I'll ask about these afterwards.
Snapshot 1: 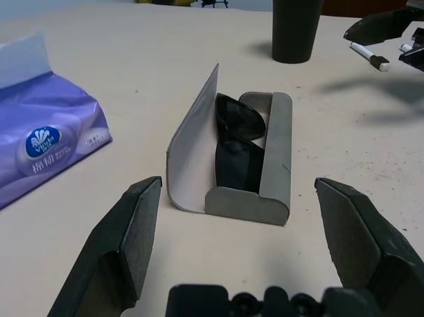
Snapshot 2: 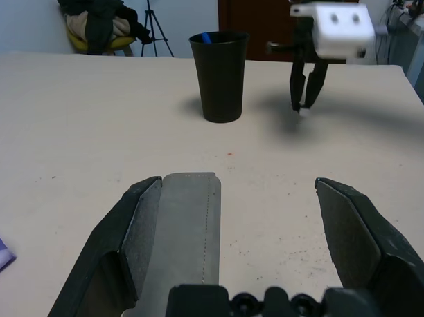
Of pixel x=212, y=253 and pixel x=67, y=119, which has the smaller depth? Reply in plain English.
For pixel x=212, y=253 versus pixel x=67, y=119, closer to the camera is pixel x=212, y=253.
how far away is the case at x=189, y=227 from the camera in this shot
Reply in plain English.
The case at x=189, y=227 lies at roughly 8.3 inches from the camera.
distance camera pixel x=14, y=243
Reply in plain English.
The camera depth at pixel x=14, y=243 is 9.5 inches.
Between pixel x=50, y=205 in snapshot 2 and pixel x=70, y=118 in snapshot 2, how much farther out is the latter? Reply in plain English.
Relative to the camera, pixel x=70, y=118 in snapshot 2 is deeper than pixel x=50, y=205 in snapshot 2 by 6.9 inches.
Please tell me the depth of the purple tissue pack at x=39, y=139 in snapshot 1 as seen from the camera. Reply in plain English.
Relative to the camera, the purple tissue pack at x=39, y=139 in snapshot 1 sits at a depth of 8.2 inches.
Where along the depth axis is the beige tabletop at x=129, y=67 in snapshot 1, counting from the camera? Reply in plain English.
The beige tabletop at x=129, y=67 in snapshot 1 has a depth from the camera of 17.1 inches.
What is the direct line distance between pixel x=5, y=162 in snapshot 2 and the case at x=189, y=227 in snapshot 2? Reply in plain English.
As the crow flies, pixel x=5, y=162 in snapshot 2 to the case at x=189, y=227 in snapshot 2 is 11.7 inches.
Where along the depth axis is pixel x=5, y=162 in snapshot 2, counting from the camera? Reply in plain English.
The distance between the lens and pixel x=5, y=162 in snapshot 2 is 14.0 inches.
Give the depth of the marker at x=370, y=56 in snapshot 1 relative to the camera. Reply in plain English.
The marker at x=370, y=56 in snapshot 1 appears at a camera distance of 15.7 inches.
